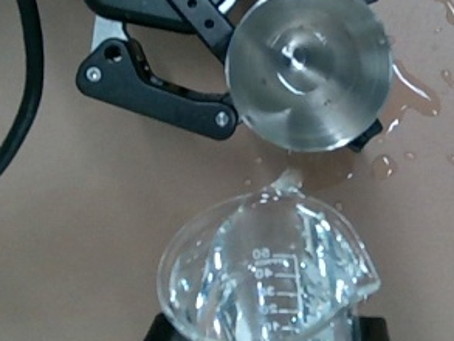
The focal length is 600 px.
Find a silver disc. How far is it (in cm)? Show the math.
Location: (310, 61)
Opposite edges: (225, 67), (391, 67)
Apparent size = 391 - 225 = 166 px
Actual size ≈ 3.7 cm
Distance from the camera = focal length * actual size / apparent size = 600 * 3.7 / 166 = 13.4 cm
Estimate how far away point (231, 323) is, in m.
0.14
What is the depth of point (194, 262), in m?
0.15
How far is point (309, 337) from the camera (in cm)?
13.6
